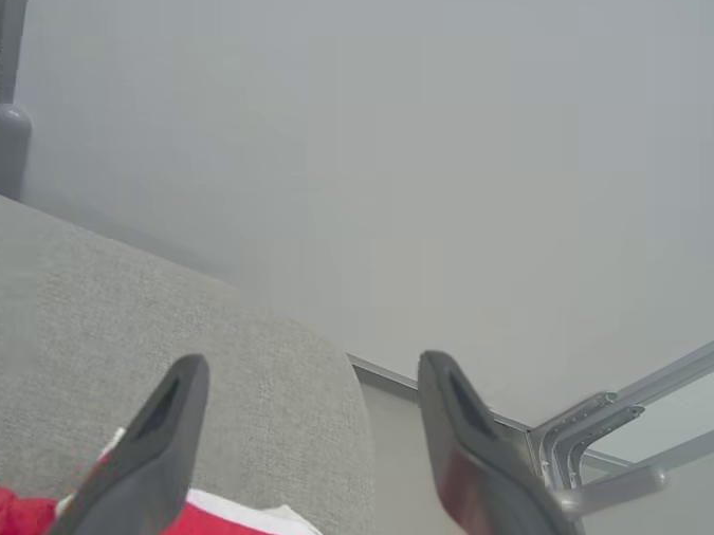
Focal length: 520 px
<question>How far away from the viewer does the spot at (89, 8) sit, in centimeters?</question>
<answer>46.6 cm or so.</answer>
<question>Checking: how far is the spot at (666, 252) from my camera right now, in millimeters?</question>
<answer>Roughly 679 mm from the viewpoint.</answer>
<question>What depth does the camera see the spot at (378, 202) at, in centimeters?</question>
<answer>62.5 cm.</answer>
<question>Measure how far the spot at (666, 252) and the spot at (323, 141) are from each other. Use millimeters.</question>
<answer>Best guess: 448 mm.</answer>
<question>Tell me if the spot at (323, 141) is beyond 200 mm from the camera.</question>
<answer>yep</answer>
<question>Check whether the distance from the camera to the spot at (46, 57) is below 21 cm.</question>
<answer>nope</answer>
